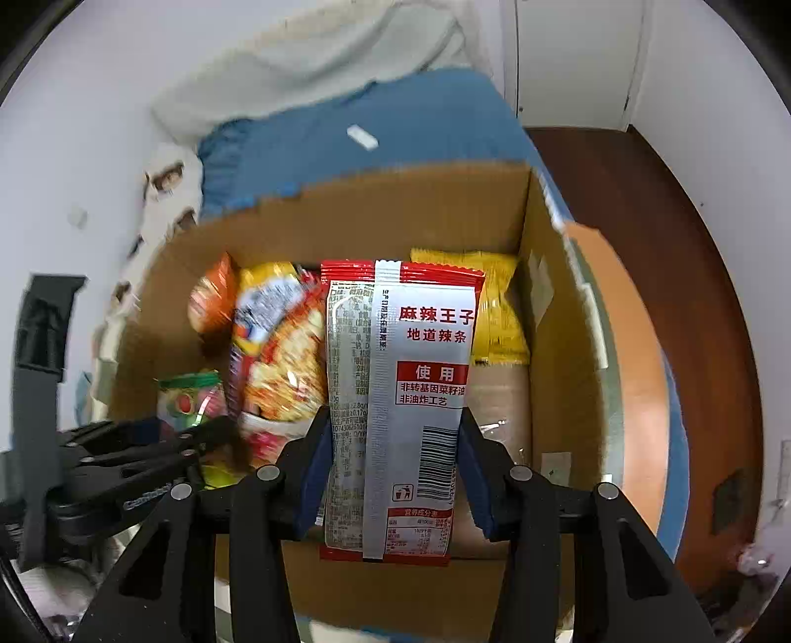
> With the gripper opened to 2 cm, will the long red-and-white packet at pixel column 399, row 320 fit between the fingers?
nope
> Judging from the image, how far is the yellow bag at pixel column 498, row 342 from the long red-and-white packet at pixel column 399, row 320? Report lengths in centimeters.
11.8 cm
> Find the depth of the yellow bag at pixel column 498, row 342. Report lengths in centimeters.
19.5 cm
> For this image, determine the depth of the long red-and-white packet at pixel column 399, row 320. Report lengths in centimeters.
10.0 cm
